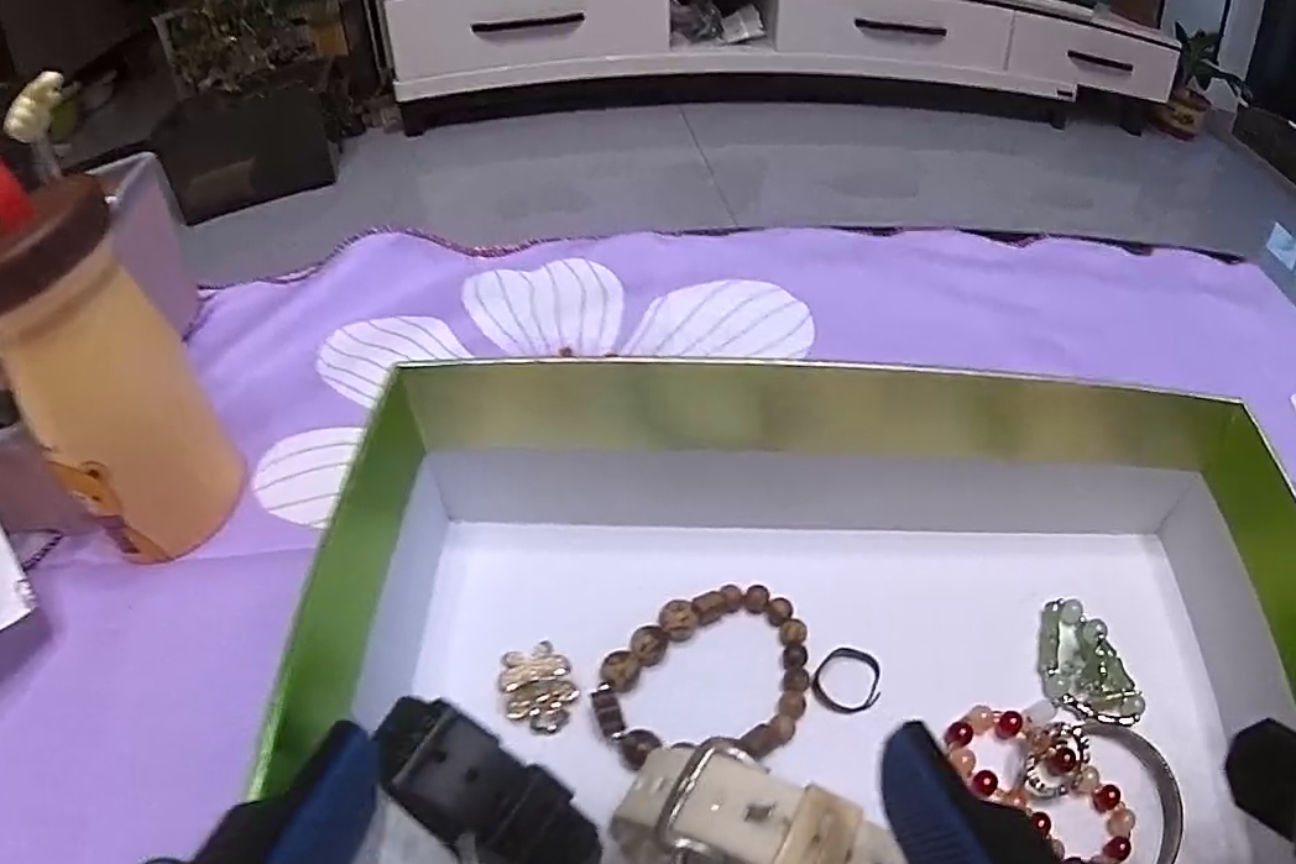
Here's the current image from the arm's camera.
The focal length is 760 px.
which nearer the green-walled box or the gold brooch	The green-walled box
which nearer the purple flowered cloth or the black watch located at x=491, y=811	The black watch
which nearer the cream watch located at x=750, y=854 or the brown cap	The cream watch
